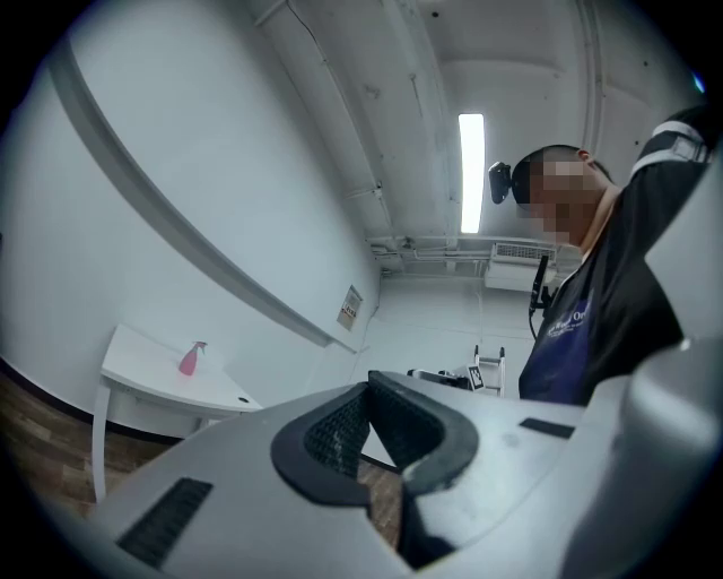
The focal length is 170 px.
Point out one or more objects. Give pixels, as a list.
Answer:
- spray bottle (191, 357)

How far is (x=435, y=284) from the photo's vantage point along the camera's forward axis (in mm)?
3020

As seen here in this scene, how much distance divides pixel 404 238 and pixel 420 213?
466 millimetres

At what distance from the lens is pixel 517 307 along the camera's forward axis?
87.95 inches

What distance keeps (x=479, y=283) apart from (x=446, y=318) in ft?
2.949

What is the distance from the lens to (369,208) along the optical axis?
229.4 cm

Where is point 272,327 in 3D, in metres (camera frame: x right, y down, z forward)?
(-0.877, 0.369, 1.491)

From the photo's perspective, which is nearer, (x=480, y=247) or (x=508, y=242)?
(x=508, y=242)

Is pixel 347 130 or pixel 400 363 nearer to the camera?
pixel 347 130

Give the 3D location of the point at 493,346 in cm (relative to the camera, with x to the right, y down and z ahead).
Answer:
(186.6, 84.5, 208.1)

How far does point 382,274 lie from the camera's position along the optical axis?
341.9 centimetres

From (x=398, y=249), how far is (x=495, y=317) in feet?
6.319

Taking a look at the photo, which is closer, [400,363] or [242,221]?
[242,221]

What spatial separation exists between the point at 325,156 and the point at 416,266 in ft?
8.030

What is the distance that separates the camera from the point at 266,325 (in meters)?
1.428

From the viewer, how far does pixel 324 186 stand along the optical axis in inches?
68.68

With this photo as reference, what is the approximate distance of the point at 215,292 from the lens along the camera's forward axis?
40.04 inches

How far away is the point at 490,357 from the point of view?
1899mm
